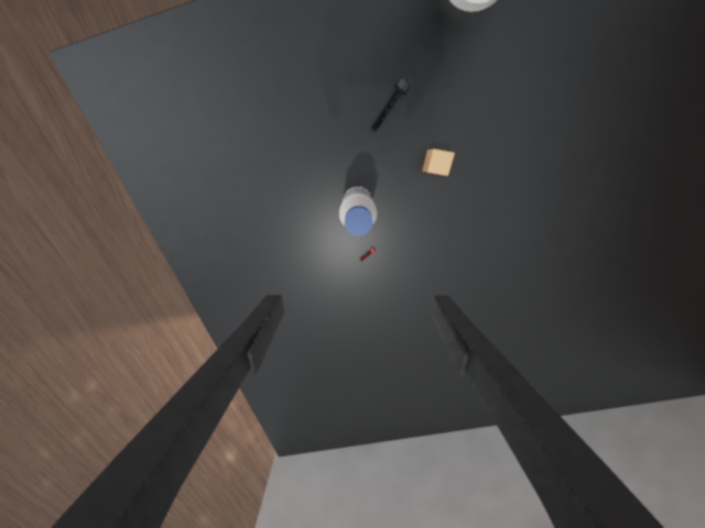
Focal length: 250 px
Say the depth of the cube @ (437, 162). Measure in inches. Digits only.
13.5
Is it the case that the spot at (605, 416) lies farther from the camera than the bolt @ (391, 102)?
yes
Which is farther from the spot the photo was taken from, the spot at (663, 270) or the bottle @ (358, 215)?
spot at (663, 270)
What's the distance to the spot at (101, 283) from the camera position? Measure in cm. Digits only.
145.4
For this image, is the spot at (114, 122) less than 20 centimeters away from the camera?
no
